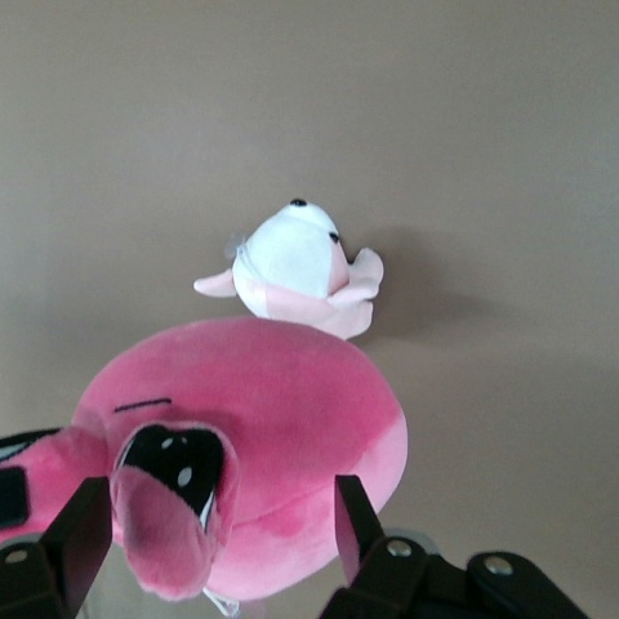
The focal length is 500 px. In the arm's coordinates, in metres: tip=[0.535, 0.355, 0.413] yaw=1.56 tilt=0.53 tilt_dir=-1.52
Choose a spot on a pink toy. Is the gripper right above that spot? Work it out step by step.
Pink toy: at (221, 426)
Spot straight below the gripper: (237, 480)
Gap right in the image ≈ -0.014 m
Gap up in the image ≈ 0.013 m
Image right, in the arm's axes = (cos(yaw), sin(yaw)) = (cos(1.56), sin(1.56)) = (0.011, 1.000)
Image up, in the arm's axes = (-sin(yaw), cos(yaw)) = (-1.000, 0.011)
Move = gap right × image right + gap up × image up = -0.014 × (0.011, 1.000) + 0.013 × (-1.000, 0.011) = (-0.013, -0.014) m
Goal = tip + move = (0.535, 0.355) + (-0.013, -0.014) = (0.522, 0.341) m
Distance to move = √((-0.013)² + (-0.014)²) = 0.019 m
Lined up (within 0.02 m)? 0.019 < 0.02, so yes
